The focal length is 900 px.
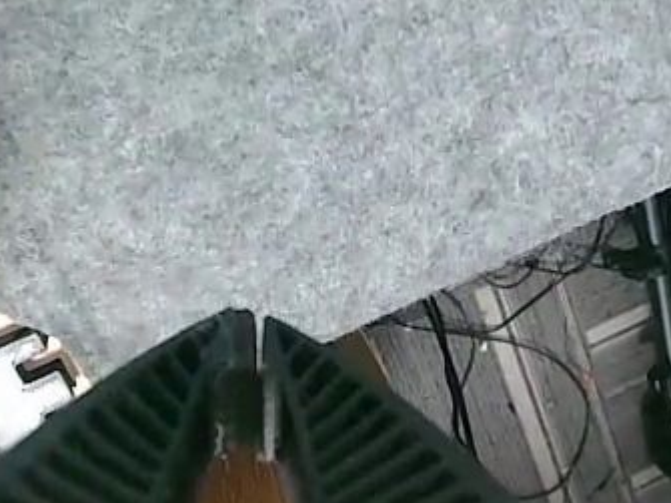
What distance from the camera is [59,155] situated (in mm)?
232

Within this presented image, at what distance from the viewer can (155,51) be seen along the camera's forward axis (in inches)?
8.92

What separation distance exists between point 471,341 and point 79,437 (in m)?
1.123

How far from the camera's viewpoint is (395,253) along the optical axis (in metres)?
0.264

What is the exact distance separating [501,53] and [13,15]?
0.129m

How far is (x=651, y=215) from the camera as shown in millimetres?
1162

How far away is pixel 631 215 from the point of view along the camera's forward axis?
3.874 ft

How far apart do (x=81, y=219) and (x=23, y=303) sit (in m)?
0.029

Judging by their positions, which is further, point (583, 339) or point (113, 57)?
point (583, 339)

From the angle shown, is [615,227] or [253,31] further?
[615,227]

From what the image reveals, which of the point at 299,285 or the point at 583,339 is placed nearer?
the point at 299,285

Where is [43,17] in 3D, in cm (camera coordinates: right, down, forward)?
(-7.2, -5.8, 21.8)

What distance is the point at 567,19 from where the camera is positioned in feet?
0.815

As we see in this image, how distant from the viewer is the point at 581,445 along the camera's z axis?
4.249ft

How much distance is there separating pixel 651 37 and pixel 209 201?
13.4 cm

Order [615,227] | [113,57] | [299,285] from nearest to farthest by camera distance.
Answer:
[113,57], [299,285], [615,227]

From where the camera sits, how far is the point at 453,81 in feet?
0.815

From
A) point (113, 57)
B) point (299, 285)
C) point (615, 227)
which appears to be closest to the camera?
point (113, 57)

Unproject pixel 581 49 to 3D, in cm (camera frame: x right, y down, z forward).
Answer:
(6.9, -5.7, 25.3)

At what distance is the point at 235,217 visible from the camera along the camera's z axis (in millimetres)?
249

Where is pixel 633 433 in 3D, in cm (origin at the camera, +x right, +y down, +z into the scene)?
(41.8, 25.4, 130.3)

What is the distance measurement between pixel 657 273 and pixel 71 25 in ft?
3.520

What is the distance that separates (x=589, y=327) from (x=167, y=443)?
3.886 feet
